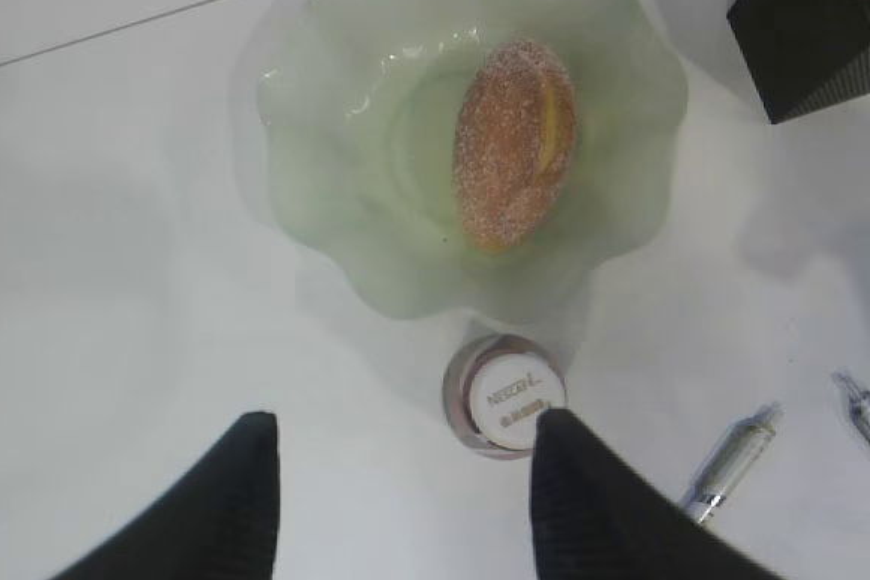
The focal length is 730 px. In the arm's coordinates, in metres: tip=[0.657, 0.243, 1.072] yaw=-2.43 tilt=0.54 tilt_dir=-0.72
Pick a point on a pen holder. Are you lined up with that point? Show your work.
Pen holder: pixel (798, 17)
Spot straight below the gripper: (439, 411)
Gap right in the image ≈ 0.176 m
Gap up in the image ≈ 0.192 m
Image right, in the arm's axes = (cos(yaw), sin(yaw)) = (cos(-2.43), sin(-2.43)) = (-0.757, -0.653)
Image up, in the arm's axes = (-sin(yaw), cos(yaw)) = (0.653, -0.757)
Move = gap right × image right + gap up × image up = 0.176 × (-0.757, -0.653) + 0.192 × (0.653, -0.757) = (-0.008, -0.260) m
Goal = tip + move = (0.657, 0.243) + (-0.008, -0.260) = (0.649, -0.017) m
Distance to move = √((-0.008)² + (-0.260)²) = 0.260 m
Lined up (within 0.02 m)? 0.260 ≥ 0.02, so no
